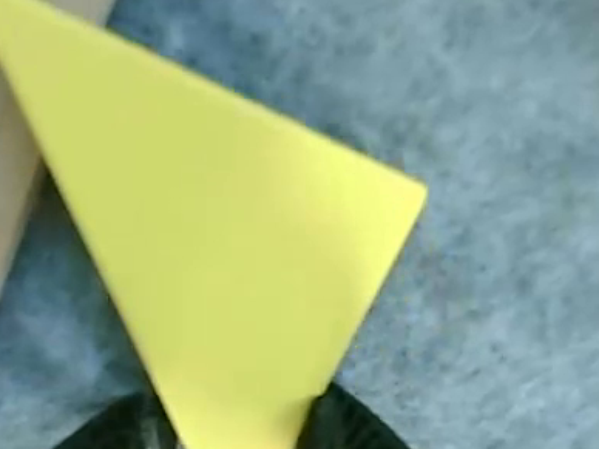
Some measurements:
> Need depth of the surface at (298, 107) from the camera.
9.9cm or so.
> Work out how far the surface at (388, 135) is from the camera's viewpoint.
Somewhere near 10.1cm.
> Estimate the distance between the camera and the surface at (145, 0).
The surface at (145, 0) sits about 9.3cm away.
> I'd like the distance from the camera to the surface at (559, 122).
10.4cm, roughly.
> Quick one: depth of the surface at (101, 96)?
8.6cm or so.
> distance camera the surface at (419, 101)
About 10.1cm.
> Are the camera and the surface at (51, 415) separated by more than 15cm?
No.
